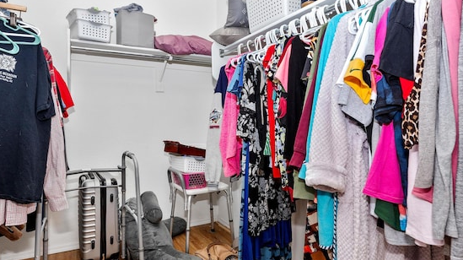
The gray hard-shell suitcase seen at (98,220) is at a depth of 6.1 ft.
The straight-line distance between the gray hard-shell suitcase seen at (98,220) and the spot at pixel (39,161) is 2.1 ft.
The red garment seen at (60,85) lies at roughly 6.1 ft from the camera.
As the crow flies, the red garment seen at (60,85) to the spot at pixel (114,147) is 2.0 ft.
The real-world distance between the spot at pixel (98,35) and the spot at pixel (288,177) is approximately 4.6 ft.
